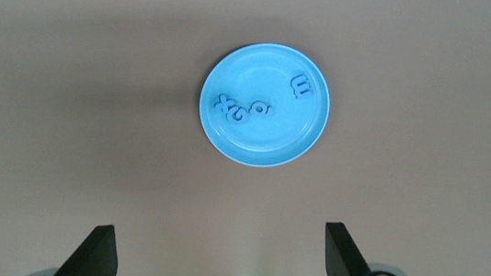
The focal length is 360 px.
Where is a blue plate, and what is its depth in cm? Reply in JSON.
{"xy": [265, 96], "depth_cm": 55.3}
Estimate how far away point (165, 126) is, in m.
0.567
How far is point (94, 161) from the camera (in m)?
0.582
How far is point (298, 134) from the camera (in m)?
0.569
